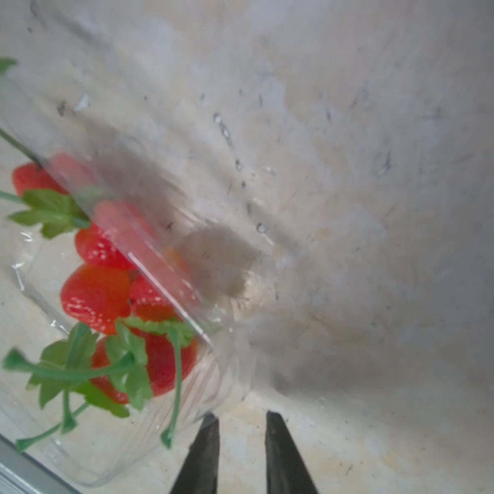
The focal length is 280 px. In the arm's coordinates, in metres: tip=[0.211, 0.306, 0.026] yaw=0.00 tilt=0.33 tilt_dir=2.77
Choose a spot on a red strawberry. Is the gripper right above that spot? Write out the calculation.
Red strawberry: at (96, 289)
Spot straight below the gripper: (255, 387)
Gap right in the image ≈ -0.048 m
Gap up in the image ≈ 0.041 m
Image right, in the arm's axes = (cos(yaw), sin(yaw)) = (cos(0.00), sin(0.00)) = (1.000, 0.000)
Image up, in the arm's axes = (-sin(yaw), cos(yaw)) = (0.000, 1.000)
Move = gap right × image right + gap up × image up = -0.048 × (1.000, 0.000) + 0.041 × (0.000, 1.000) = (-0.048, 0.041) m
Goal = tip + move = (0.211, 0.306) + (-0.048, 0.041) = (0.163, 0.347) m
Distance to move = √((-0.048)² + 0.041²) = 0.063 m
Lined up (within 0.02 m)? 0.063 ≥ 0.02, so no
